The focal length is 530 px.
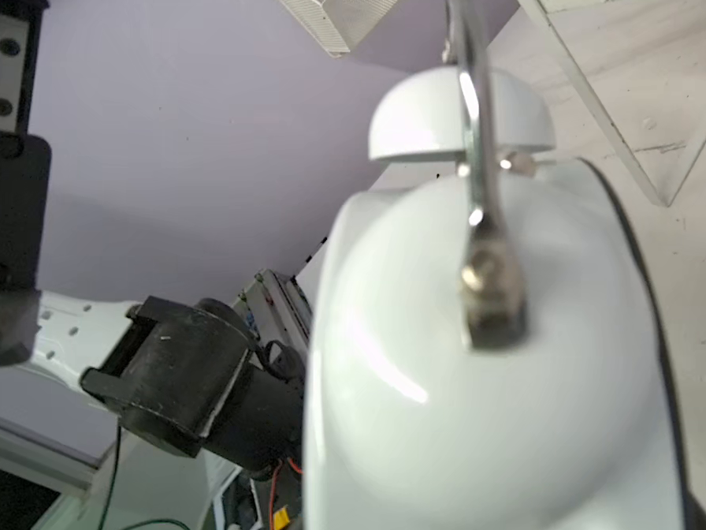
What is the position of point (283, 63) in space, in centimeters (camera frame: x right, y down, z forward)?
(-8.3, -23.8, 69.1)

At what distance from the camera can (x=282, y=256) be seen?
76.8 cm

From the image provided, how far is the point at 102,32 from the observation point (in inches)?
25.09

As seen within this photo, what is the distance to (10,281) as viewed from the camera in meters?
0.215

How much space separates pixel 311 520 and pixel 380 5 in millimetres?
589

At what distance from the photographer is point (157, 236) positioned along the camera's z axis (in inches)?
28.40

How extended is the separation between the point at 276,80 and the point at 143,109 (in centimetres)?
14.7

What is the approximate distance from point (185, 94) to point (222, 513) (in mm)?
420

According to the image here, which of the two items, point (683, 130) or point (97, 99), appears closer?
point (683, 130)

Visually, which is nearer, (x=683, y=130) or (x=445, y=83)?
(x=445, y=83)

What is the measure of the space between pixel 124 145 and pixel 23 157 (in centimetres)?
49.7

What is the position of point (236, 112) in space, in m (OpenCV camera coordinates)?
(-0.135, -0.178, 0.697)

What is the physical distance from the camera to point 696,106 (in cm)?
33.0

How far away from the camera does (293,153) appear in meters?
0.730

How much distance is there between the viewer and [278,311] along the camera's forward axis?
0.667m

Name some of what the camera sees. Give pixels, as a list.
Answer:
- twin-bell clock (487, 422)

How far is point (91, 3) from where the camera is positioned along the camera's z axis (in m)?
0.625

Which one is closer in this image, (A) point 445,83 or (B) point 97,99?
(A) point 445,83
